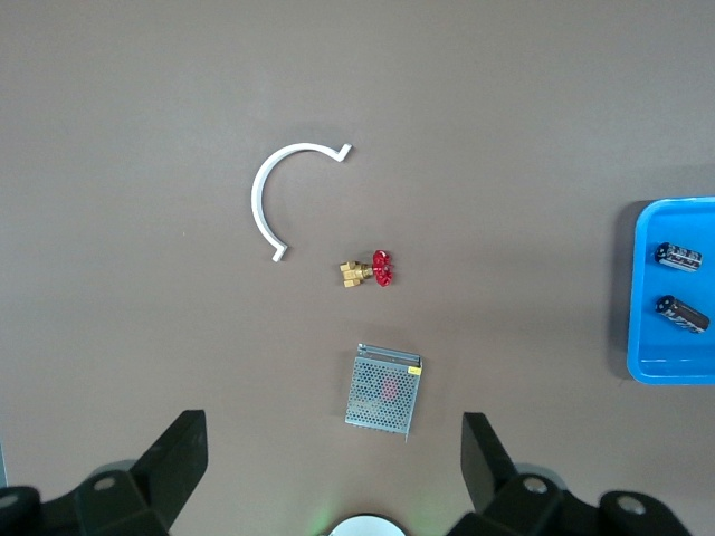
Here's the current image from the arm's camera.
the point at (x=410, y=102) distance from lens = 60.5 cm
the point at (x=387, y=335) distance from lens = 67.0 cm
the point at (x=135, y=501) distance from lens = 9.6 cm
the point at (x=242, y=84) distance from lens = 62.0 cm
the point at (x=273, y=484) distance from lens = 73.5 cm
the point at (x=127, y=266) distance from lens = 68.6 cm
